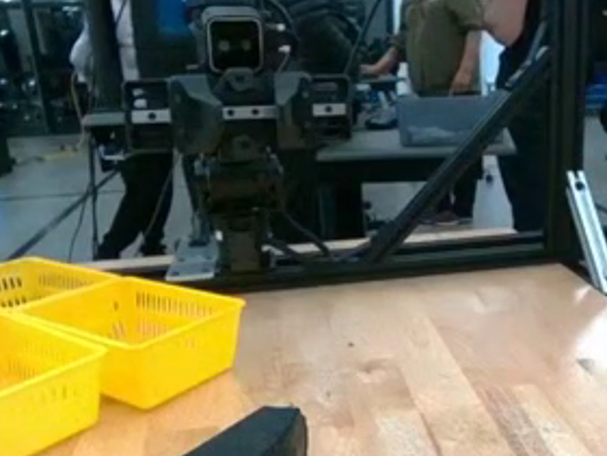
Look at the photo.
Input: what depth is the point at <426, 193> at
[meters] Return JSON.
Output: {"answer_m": 0.745}
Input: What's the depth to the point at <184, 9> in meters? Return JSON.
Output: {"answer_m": 1.323}
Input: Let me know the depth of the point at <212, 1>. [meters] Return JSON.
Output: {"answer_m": 0.633}
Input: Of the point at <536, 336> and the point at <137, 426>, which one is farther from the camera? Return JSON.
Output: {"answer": "point at <536, 336>"}
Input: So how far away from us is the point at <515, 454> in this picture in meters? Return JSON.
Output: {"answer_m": 0.402}
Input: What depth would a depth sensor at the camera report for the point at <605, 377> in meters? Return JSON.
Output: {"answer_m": 0.486}
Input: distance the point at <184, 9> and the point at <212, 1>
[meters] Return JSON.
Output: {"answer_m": 0.727}
